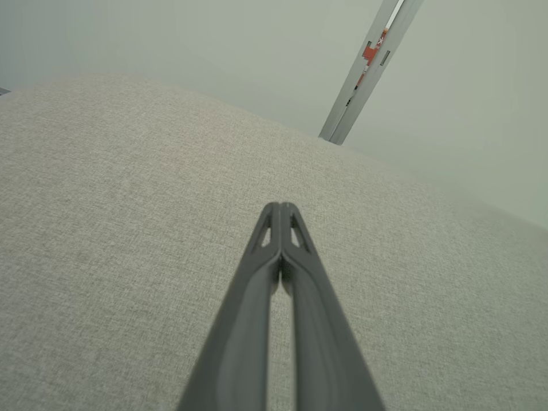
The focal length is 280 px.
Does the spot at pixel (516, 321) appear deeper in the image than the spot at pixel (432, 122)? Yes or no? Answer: no
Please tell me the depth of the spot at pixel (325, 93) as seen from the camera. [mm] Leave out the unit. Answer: 701
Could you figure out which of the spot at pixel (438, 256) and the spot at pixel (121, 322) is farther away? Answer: spot at pixel (438, 256)
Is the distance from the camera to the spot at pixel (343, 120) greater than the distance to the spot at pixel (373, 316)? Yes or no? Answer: yes
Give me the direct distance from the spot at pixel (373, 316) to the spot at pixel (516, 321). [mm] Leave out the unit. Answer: 166
